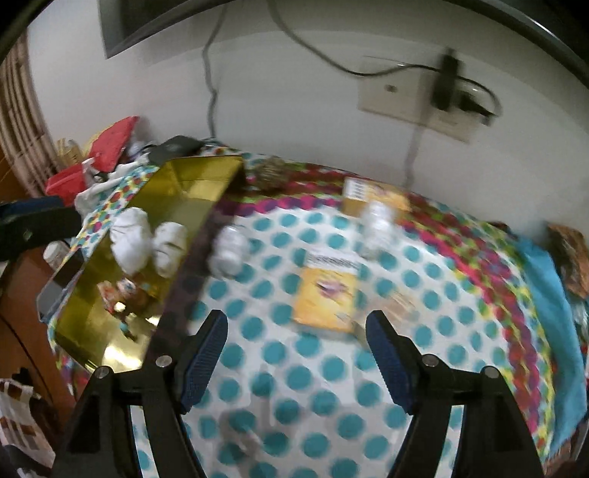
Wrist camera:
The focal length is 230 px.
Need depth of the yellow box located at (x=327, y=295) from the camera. That's 20.5 cm.
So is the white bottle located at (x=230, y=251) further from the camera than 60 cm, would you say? no
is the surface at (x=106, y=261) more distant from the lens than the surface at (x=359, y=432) yes
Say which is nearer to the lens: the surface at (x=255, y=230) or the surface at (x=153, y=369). Going with the surface at (x=153, y=369).
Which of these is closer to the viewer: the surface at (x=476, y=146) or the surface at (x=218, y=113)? Should be the surface at (x=476, y=146).
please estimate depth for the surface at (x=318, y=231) About 29.5 cm from the camera.
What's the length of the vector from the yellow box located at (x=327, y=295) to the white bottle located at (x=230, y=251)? ~11.1 cm
